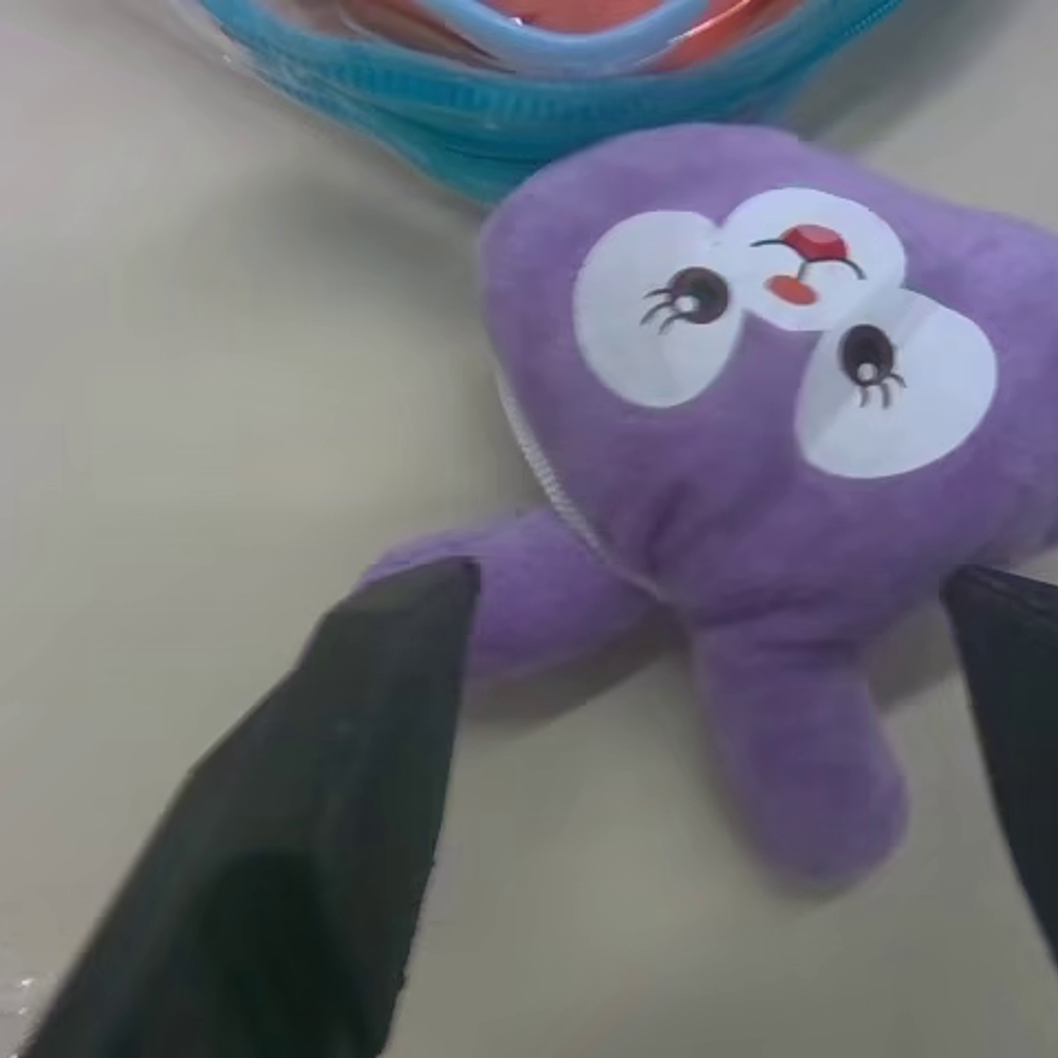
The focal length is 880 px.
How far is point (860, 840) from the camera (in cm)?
11.8
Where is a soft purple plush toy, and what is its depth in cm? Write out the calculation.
Position in the image: (805, 386)
Edges: (484, 276), (950, 570)
Span in the image = √((950 - 484)² + (570 - 276)²) = 551 px
Real span ≈ 7.2 cm
Distance from the camera = focal length · real span / span in the image = 880 · 7.2 / 551 = 11.5 cm
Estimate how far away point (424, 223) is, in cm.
15.6
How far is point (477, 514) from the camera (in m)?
0.144
